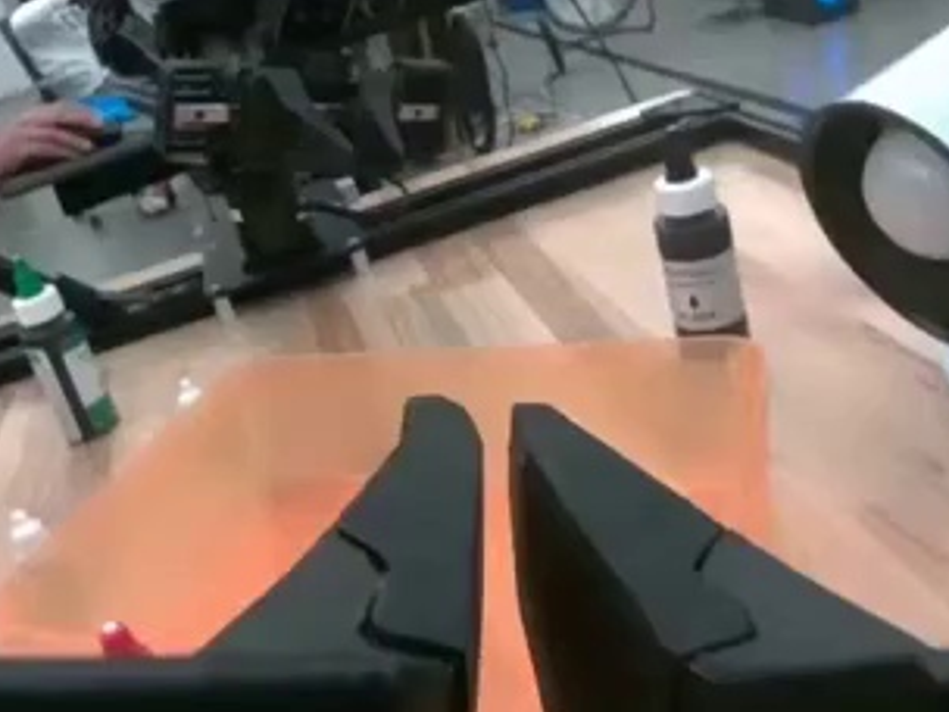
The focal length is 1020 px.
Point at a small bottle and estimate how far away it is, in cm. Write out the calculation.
Location: (48, 323)
Endpoints: (20, 259), (93, 435)
Span in the image = sqrt((93 - 20)^2 + (435 - 259)^2) = 191 px
True span: about 12.2 cm
Depth = focal length * true span / span in the image = 1020 * 12.2 / 191 = 65.2 cm
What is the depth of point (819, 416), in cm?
43.4
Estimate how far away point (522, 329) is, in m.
0.596
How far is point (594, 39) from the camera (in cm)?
459.5
